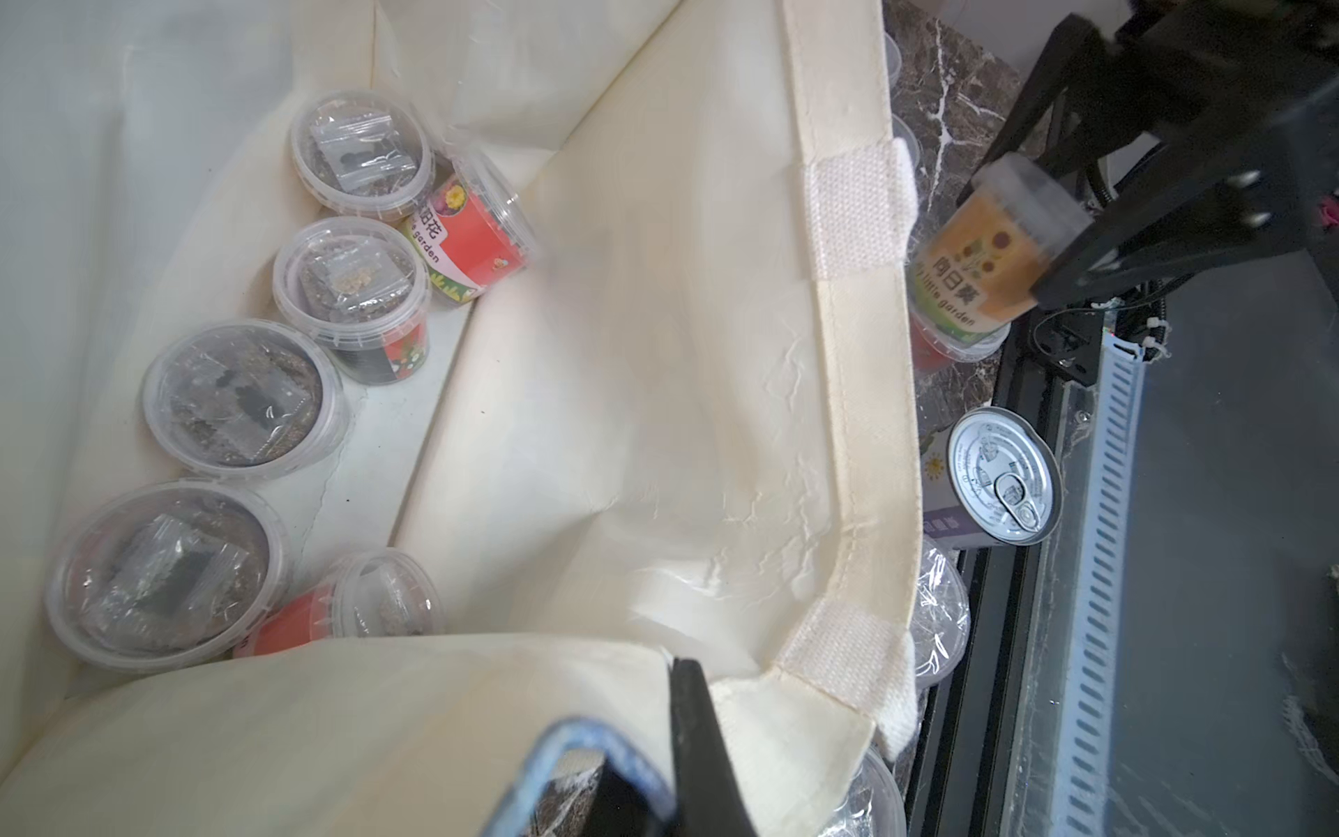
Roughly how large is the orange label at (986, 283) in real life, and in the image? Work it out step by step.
Physical span ≈ 5.2 cm
Edge pixels: (937, 234), (1018, 315)
Span in pixels = √((1018 - 937)² + (315 - 234)²) = 115 px
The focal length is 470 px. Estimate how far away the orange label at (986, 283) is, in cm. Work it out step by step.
Distance from the camera = focal length × physical span / span in pixels = 470 × 5.2 / 115 = 21.3 cm
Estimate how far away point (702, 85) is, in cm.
18.3
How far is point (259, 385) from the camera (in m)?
0.21
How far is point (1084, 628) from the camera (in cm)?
33.6
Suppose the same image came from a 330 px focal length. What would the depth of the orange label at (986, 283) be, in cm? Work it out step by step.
Distance from the camera = focal length × physical span / span in pixels = 330 × 5.2 / 115 = 14.9 cm
